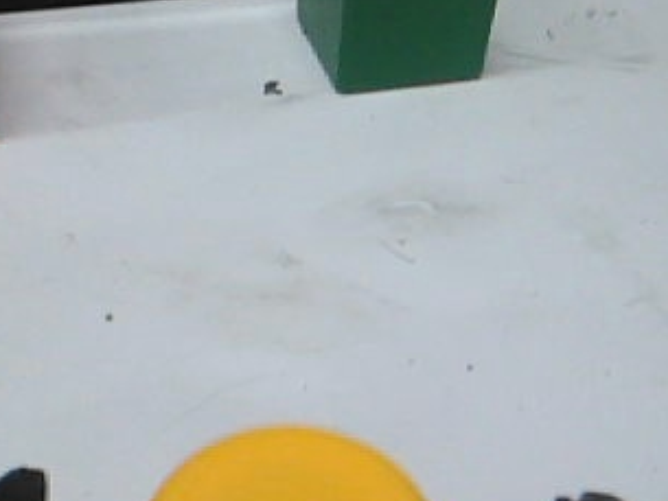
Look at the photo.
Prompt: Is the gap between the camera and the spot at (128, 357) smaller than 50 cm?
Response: Yes.

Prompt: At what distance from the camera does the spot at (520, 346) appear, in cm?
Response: 26.2 cm.

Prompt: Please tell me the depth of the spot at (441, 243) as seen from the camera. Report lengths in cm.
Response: 28.7 cm.

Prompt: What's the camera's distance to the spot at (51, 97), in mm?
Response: 322 mm.

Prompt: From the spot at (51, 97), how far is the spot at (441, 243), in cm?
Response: 12.6 cm.

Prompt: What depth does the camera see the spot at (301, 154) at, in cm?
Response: 31.1 cm.

